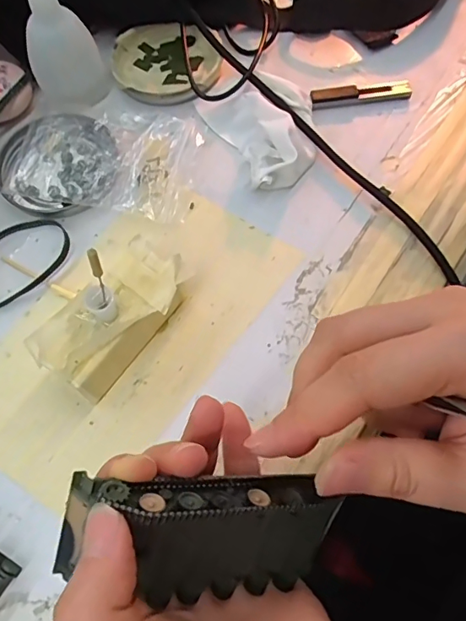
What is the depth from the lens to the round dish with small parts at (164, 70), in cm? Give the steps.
Edge pixels: (111, 64), (222, 64)
Actual size across the line of sight ~ 8.1 cm
Size in the image = 222 - 111 = 111 px
Focal length ~ 490 px
Distance from the camera = focal length * actual size / size in the image = 490 * 8.1 / 111 = 35.8 cm
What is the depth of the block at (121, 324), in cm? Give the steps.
Edge pixels: (179, 257), (70, 383)
Actual size across the line of sight ~ 8.9 cm
Size in the image = sqrt((179 - 70)**2 + (383 - 257)**2) = 167 px
Distance from the camera = focal length * actual size / size in the image = 490 * 8.9 / 167 = 26.1 cm
